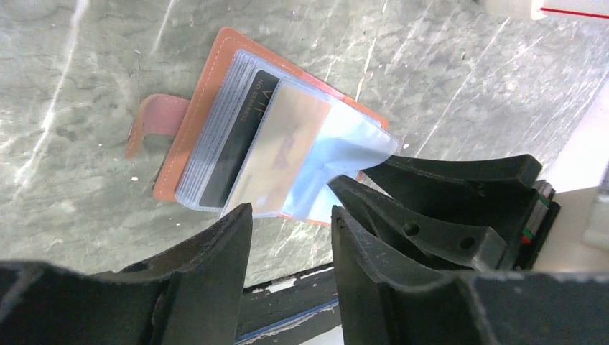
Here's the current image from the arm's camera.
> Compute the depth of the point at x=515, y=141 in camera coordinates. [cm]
The distance from the camera to the point at x=515, y=141 is 44.9 cm.
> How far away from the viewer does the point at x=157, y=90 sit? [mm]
The camera sees the point at x=157, y=90 at a depth of 157 mm.
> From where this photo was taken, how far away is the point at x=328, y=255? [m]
The point at x=328, y=255 sits 0.321 m from the camera.
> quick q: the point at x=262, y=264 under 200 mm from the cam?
No.
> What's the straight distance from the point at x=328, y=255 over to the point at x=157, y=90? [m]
In the real scene, the point at x=328, y=255 and the point at x=157, y=90 are separated by 0.230 m, point to point.
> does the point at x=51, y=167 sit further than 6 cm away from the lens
Yes.
